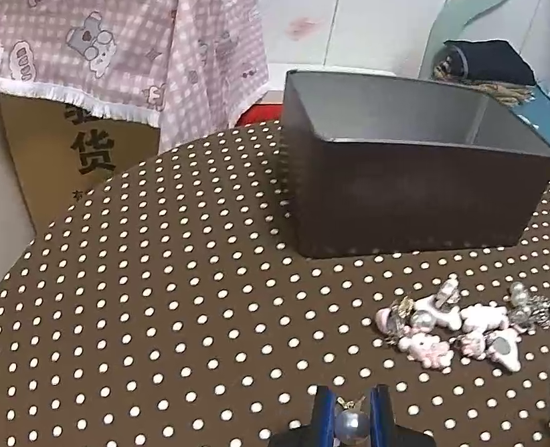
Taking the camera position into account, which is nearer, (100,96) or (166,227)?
(166,227)

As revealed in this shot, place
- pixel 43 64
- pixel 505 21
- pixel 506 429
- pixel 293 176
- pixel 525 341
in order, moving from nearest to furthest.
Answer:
pixel 506 429 → pixel 525 341 → pixel 293 176 → pixel 43 64 → pixel 505 21

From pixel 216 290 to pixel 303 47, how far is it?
1.44 m

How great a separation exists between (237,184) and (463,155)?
140mm

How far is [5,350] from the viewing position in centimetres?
16.1

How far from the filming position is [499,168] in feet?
0.61

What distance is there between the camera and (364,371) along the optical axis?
162 millimetres

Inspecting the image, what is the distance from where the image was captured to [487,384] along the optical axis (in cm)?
15.4

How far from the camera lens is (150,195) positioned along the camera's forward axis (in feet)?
0.83

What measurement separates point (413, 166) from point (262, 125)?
17.5 cm

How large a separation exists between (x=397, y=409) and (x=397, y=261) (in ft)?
0.29

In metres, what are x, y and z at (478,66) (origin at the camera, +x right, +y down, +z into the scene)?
(0.657, -0.568, 1.231)

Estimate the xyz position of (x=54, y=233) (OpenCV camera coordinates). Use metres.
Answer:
(-0.132, 0.001, 0.222)

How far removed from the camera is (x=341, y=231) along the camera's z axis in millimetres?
203

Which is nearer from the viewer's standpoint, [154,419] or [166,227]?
[154,419]

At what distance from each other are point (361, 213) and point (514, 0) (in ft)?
5.46

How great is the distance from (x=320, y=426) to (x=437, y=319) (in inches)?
4.27

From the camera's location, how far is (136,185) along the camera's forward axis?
0.26 m

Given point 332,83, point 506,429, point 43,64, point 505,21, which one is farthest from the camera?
point 505,21

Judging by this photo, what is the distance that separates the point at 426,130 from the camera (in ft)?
0.91

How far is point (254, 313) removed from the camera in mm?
184

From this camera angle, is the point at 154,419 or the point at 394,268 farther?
the point at 394,268

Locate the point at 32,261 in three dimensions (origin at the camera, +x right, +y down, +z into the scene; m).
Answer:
(-0.139, 0.015, 0.206)
